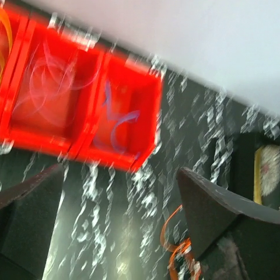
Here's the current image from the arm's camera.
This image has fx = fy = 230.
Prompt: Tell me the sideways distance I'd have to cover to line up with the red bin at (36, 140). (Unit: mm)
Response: left by 132 mm

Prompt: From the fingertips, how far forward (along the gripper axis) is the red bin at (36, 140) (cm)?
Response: roughly 14.1 cm

